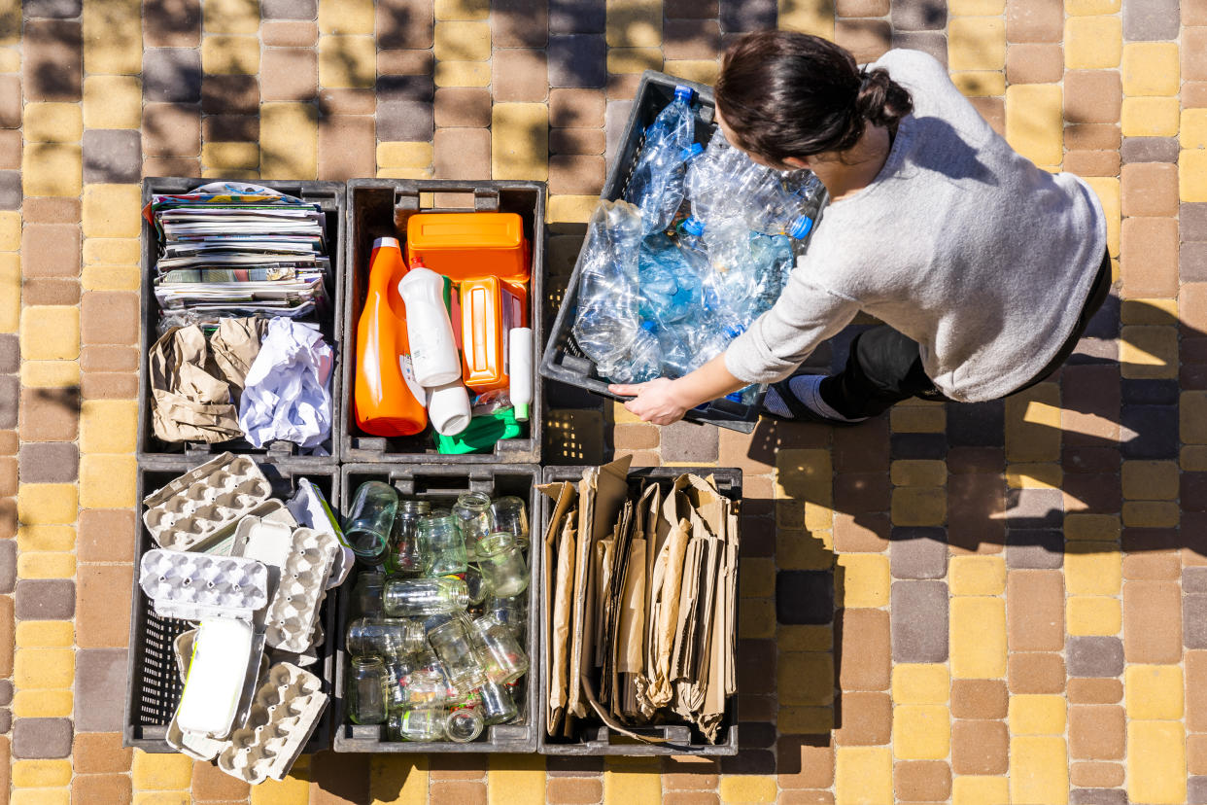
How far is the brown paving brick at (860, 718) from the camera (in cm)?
381.4
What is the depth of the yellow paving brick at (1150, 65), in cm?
393.6
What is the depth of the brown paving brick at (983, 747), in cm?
382.0
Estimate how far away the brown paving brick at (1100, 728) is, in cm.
382.6
